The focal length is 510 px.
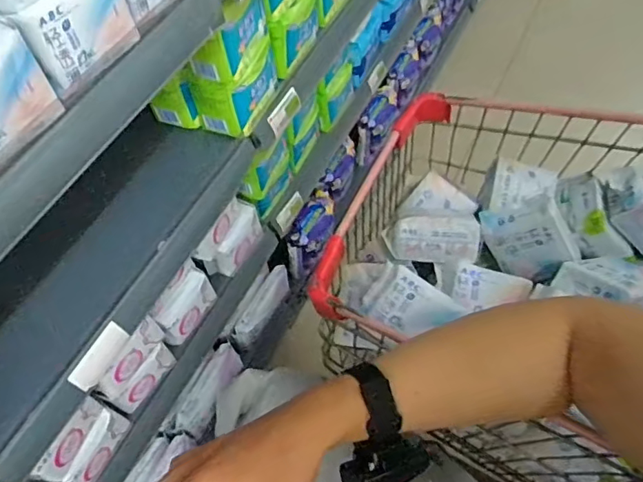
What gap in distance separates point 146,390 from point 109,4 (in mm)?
551

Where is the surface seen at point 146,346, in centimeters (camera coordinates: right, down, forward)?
(-25.0, 15.1, 72.1)

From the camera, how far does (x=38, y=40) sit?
0.392 m

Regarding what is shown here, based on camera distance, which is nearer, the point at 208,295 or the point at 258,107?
the point at 258,107

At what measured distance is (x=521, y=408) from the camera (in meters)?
0.418

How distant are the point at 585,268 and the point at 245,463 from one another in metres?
0.431

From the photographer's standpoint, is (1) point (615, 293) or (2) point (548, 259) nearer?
(1) point (615, 293)

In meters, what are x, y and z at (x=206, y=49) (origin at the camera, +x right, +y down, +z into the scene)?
(-0.143, -0.236, 0.623)

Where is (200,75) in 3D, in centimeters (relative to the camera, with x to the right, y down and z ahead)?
(-16.0, -21.8, 66.3)

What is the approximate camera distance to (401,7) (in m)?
1.176

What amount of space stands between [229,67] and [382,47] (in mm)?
629

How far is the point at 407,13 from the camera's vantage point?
1228 millimetres

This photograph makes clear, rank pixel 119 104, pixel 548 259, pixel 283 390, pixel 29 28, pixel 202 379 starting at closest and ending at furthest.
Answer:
pixel 29 28, pixel 119 104, pixel 548 259, pixel 283 390, pixel 202 379

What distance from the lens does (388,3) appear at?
3.625 feet

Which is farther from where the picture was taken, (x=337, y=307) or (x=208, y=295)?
(x=208, y=295)

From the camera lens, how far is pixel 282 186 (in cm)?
95.8

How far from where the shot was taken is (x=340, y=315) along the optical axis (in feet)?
1.787

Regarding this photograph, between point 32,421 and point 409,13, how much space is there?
1.140 m

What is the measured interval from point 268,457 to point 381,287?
24.7cm

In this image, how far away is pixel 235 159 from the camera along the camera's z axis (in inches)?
28.94

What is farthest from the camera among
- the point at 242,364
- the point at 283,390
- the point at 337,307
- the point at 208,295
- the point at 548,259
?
the point at 242,364

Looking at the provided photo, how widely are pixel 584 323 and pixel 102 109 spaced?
1.501 feet

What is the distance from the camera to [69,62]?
42.2cm
